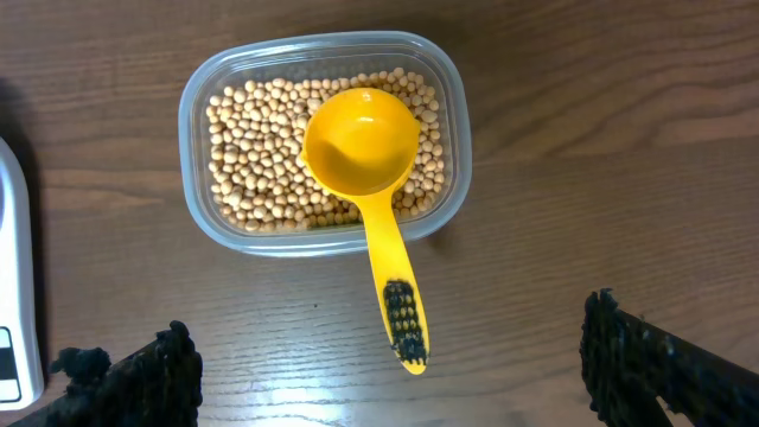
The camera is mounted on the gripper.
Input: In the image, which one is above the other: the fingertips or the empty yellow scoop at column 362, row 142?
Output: The empty yellow scoop at column 362, row 142
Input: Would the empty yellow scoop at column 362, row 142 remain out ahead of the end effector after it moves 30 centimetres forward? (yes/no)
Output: No
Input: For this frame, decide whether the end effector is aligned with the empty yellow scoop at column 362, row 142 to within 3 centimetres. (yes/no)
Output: Yes
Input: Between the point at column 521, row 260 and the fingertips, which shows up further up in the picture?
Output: The point at column 521, row 260
